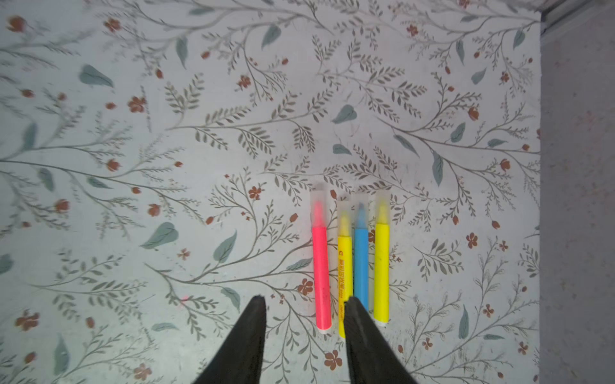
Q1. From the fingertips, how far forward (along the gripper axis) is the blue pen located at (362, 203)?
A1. about 13.9 cm

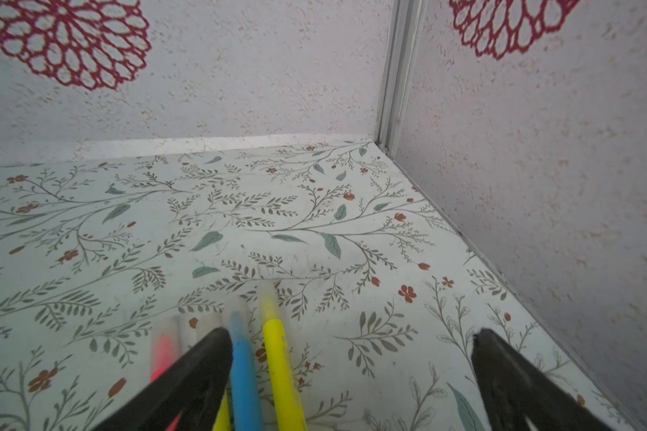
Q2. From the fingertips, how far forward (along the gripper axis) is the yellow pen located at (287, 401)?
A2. about 2.5 cm

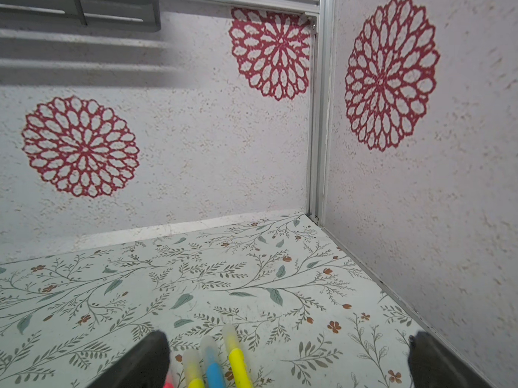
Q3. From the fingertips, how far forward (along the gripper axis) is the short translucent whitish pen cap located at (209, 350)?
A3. about 11.4 cm

